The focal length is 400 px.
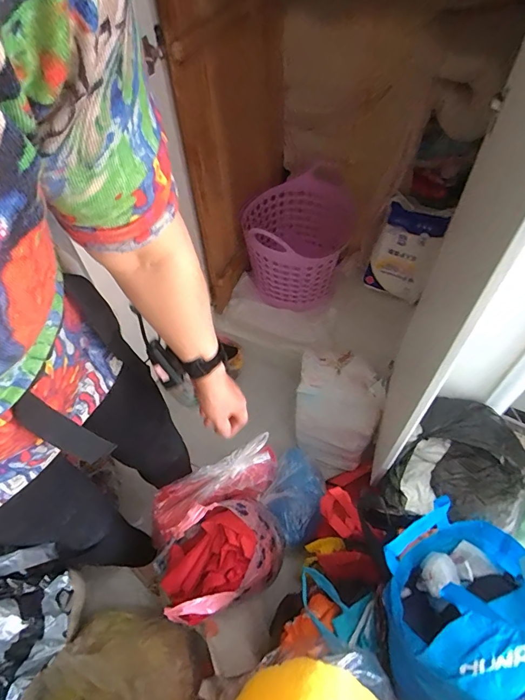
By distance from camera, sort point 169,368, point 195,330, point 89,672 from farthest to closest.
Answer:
point 89,672 → point 169,368 → point 195,330

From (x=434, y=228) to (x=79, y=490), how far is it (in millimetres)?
1308

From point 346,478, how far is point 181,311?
96.9 centimetres

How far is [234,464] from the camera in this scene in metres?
1.027

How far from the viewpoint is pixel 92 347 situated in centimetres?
54.9

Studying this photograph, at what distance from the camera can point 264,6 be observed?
125.9 cm

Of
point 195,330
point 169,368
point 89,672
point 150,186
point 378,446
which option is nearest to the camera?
point 150,186

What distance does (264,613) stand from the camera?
1.003 metres

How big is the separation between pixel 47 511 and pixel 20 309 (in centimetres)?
50.9

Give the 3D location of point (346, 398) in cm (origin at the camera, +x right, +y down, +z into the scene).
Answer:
(25.0, 14.5, 118.3)

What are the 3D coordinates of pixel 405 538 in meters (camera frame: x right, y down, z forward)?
(0.264, 0.347, 0.731)

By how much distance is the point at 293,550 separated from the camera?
1075 millimetres

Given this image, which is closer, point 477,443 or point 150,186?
point 150,186

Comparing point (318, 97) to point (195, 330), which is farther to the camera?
point (318, 97)

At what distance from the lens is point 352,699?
0.544m

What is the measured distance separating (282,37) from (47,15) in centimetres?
146.6

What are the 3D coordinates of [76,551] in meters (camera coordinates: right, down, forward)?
(-0.340, 0.369, 0.729)

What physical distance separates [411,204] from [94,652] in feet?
5.290

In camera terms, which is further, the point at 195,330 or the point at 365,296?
the point at 365,296

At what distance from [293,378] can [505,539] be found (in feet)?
2.602

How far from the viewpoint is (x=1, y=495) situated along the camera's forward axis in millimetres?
520

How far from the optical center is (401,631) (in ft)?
2.241

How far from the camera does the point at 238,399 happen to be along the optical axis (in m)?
0.620
